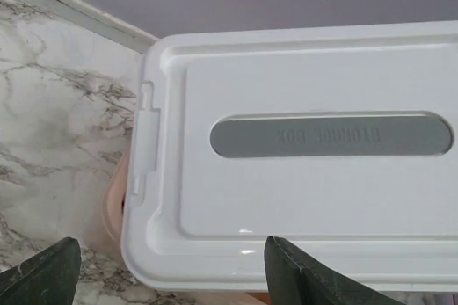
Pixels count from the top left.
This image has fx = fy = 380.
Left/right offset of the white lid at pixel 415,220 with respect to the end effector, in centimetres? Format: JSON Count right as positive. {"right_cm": 15.2}
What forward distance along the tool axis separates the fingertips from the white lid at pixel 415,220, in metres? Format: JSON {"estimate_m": 0.064}
